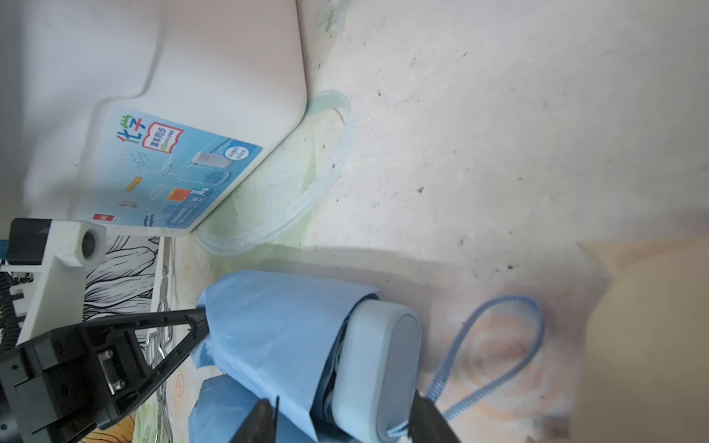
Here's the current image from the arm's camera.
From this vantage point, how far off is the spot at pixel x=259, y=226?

Depth: 28.5 cm.

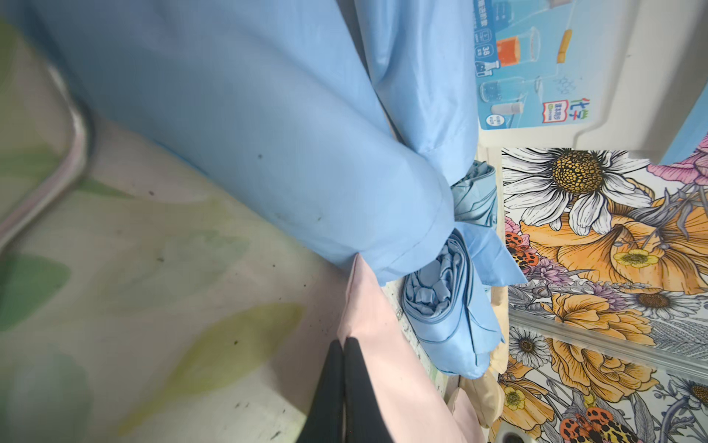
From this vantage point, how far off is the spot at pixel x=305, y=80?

Depth: 6.6 cm.

